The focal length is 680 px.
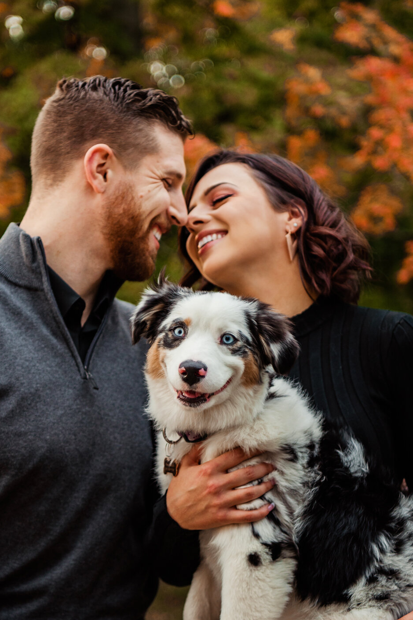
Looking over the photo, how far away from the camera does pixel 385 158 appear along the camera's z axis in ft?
16.5

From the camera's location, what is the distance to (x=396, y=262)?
648cm

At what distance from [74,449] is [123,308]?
36.3 inches

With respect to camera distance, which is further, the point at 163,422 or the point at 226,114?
the point at 226,114

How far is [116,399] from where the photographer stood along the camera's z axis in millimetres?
2801

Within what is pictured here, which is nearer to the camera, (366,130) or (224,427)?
(224,427)

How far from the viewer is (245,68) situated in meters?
6.05

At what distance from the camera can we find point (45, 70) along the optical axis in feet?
17.7

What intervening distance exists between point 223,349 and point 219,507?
0.56m

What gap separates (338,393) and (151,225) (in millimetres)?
1118

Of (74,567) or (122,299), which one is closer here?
(74,567)

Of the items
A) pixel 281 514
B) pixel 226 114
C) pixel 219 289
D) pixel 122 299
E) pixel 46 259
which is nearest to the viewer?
pixel 281 514

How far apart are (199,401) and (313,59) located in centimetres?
435

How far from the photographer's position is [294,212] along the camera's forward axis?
3083mm

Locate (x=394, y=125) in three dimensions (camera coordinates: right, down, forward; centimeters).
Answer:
(135, -133, 496)

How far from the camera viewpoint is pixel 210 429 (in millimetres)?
2599

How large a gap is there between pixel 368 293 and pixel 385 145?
133 cm

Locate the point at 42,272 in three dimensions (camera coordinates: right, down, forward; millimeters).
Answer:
(-673, -151, 2758)

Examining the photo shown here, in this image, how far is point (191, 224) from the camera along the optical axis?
3.08m

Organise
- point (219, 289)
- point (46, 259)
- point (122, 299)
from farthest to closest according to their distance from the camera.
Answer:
1. point (122, 299)
2. point (219, 289)
3. point (46, 259)

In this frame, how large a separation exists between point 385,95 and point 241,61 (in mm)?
1666

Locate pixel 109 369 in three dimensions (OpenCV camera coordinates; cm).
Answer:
(-41, 25, 287)

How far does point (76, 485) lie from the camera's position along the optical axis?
8.46 feet
